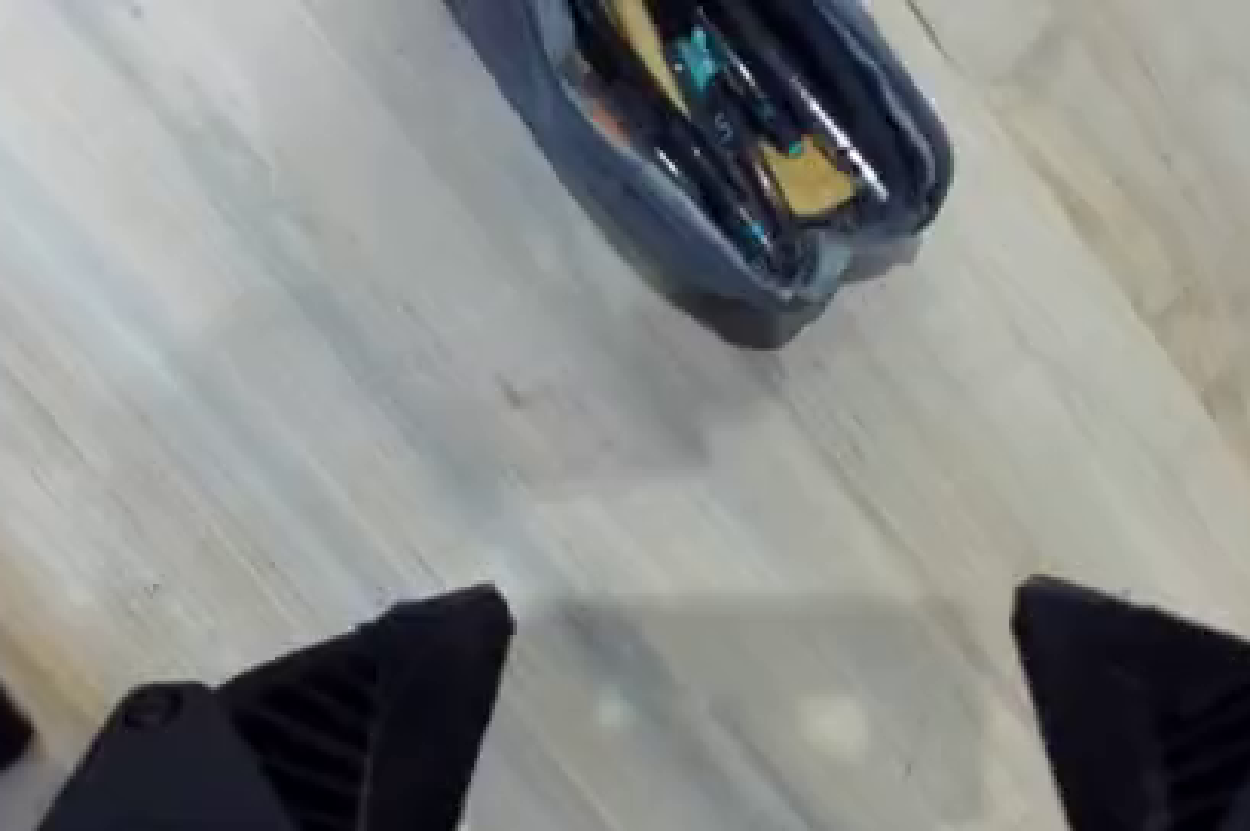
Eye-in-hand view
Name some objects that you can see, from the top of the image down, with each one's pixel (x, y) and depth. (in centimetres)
1. dark blue pencil case: [530, 47], 37.6 cm
2. green plastic piece: [695, 53], 37.4 cm
3. pen: [738, 71], 37.5 cm

